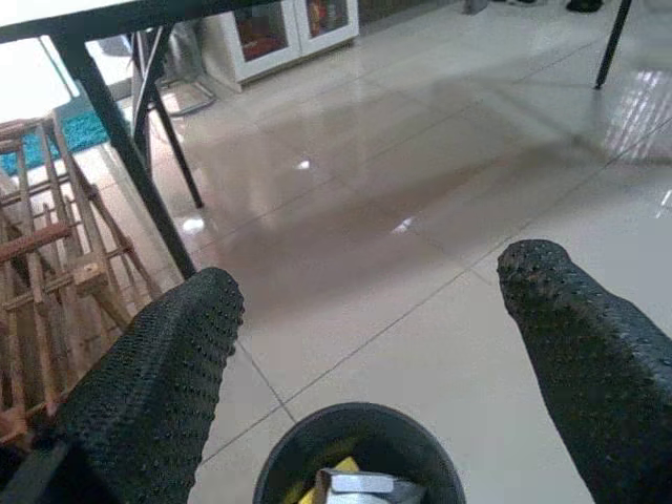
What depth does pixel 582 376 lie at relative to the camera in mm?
71

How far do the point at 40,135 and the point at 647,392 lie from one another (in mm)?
990

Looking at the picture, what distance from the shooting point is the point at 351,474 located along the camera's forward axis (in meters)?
0.585

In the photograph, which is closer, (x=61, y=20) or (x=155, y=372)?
(x=155, y=372)

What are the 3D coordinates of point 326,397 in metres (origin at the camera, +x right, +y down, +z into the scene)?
(-0.029, 0.286, 0.835)

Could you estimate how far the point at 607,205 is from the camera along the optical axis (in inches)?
43.25

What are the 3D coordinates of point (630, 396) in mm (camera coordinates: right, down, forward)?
(41, 21, 61)

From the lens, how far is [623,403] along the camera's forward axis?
62mm

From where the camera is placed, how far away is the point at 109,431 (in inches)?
2.15

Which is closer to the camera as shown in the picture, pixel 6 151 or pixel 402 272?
pixel 6 151

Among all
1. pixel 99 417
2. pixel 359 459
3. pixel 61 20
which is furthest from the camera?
pixel 359 459

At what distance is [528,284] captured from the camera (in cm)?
8.7

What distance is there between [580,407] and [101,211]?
109.0cm

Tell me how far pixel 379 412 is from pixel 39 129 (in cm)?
80.6

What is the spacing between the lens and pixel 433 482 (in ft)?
1.798

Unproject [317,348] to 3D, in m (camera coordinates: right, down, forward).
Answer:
(-0.049, 0.206, 0.911)

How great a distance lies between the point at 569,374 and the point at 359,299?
3.003ft

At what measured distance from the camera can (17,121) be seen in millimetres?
816

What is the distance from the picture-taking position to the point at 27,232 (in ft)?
1.984

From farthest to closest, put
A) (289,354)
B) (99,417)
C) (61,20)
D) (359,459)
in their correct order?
(289,354)
(359,459)
(61,20)
(99,417)

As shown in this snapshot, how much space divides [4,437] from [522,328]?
71.0 cm

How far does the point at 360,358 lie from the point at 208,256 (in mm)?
514

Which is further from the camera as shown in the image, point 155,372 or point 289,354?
point 289,354
